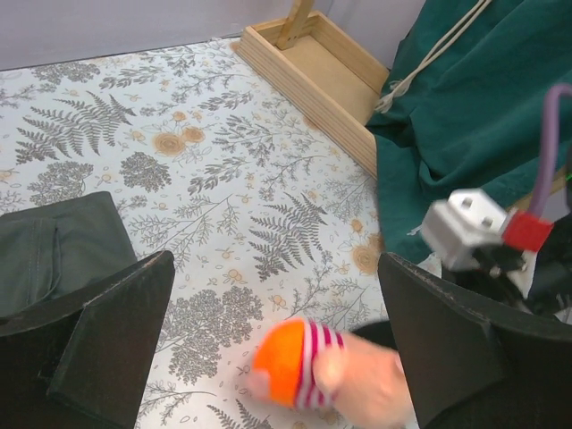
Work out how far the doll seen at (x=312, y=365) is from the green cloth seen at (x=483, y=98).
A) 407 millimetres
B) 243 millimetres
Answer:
A
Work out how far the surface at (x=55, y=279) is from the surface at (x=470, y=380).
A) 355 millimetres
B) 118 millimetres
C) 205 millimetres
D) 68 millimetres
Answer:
A
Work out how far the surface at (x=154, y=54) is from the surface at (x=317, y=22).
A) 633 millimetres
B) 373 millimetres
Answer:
B
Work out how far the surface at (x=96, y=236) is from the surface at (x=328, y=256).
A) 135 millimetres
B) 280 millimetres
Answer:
B
